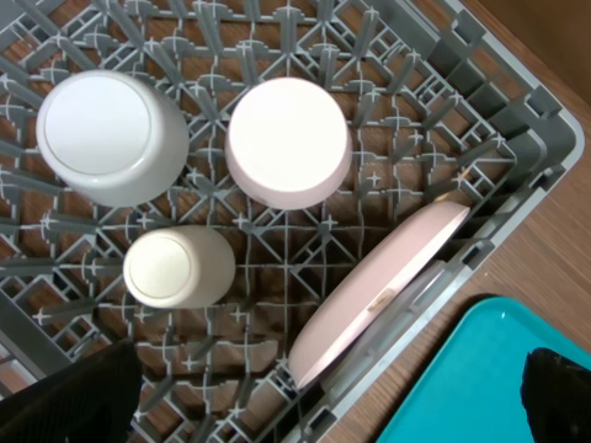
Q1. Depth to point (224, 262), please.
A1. roughly 35.4 centimetres

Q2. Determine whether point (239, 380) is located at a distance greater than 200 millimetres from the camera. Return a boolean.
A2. true

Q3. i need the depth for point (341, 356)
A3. roughly 37.3 centimetres

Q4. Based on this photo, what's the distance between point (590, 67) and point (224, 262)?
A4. roughly 43.1 centimetres

